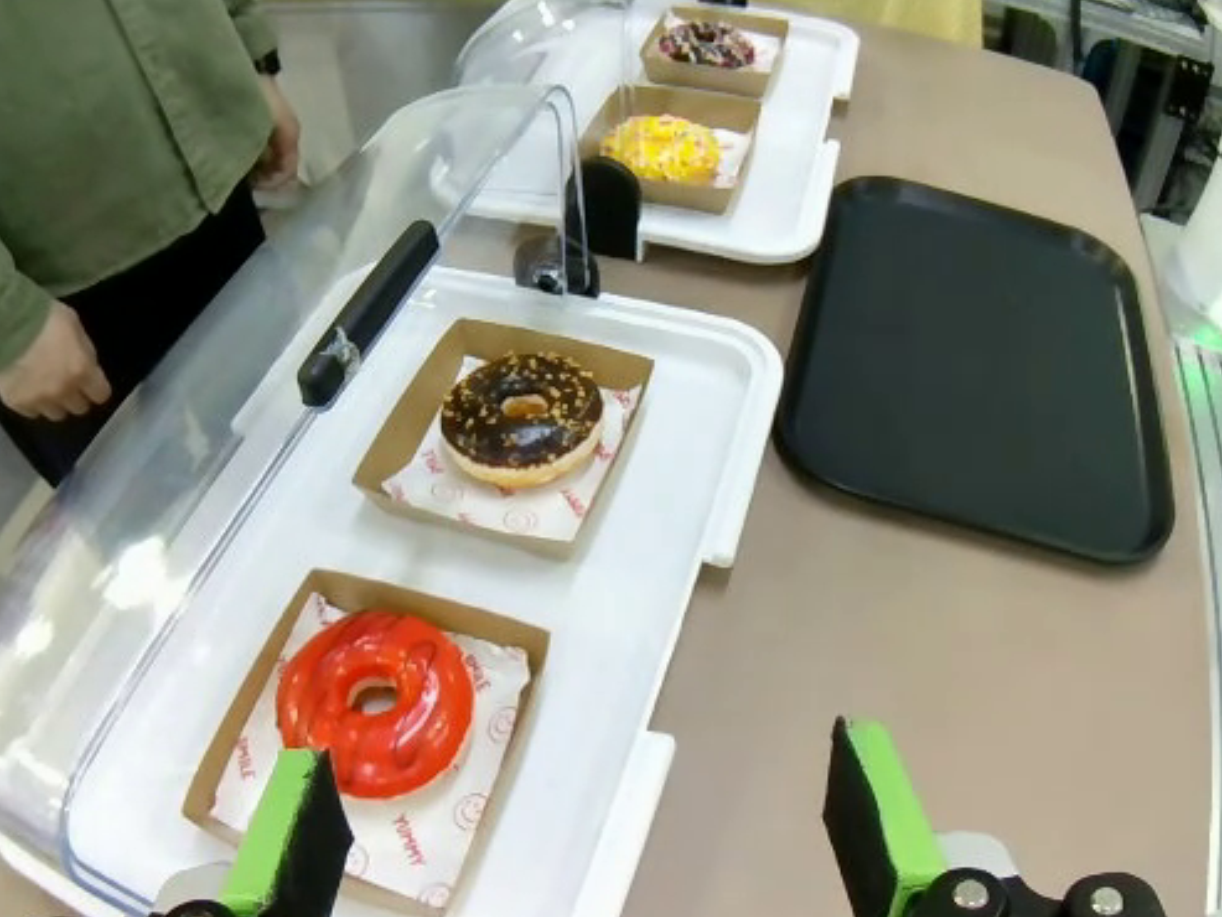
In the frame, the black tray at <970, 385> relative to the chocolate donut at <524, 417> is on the right.
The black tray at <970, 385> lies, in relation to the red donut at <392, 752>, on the right side of it in the image.
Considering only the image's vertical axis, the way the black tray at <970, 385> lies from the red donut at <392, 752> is up.
